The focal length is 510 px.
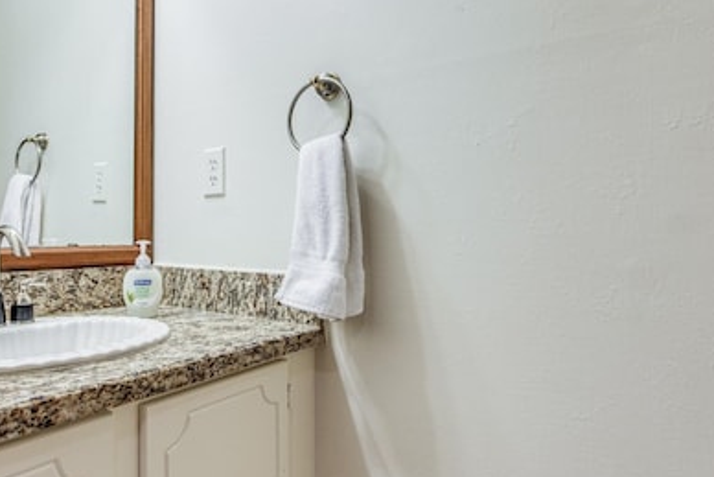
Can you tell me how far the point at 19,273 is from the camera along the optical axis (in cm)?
101

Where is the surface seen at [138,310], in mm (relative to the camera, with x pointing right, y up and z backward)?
(-478, -156, -1056)

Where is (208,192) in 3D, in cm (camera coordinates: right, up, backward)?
(-36, 11, -118)

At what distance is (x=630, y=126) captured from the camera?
2.51ft

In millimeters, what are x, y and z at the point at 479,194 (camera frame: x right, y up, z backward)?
(192, 73, -868)

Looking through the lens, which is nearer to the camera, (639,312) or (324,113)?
(639,312)

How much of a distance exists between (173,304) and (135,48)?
691 millimetres

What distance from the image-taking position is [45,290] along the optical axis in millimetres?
1047

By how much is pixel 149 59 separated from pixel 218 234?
1.75 ft

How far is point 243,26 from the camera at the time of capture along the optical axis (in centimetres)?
112

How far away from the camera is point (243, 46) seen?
112cm

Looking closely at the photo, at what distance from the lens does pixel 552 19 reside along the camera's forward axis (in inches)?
32.0

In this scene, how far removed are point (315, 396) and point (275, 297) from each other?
22 centimetres

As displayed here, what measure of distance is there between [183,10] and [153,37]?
0.13m

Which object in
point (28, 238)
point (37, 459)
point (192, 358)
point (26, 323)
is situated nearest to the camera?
point (37, 459)

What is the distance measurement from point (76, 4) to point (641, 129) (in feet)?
4.17

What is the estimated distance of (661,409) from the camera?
2.48ft

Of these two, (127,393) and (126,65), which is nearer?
(127,393)

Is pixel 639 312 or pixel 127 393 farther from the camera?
pixel 639 312

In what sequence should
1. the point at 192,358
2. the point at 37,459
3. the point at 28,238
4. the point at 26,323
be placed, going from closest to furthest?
the point at 37,459 < the point at 192,358 < the point at 26,323 < the point at 28,238

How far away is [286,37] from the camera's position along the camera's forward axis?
1063mm

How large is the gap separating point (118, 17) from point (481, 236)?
109 cm

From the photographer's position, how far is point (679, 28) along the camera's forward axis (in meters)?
0.74
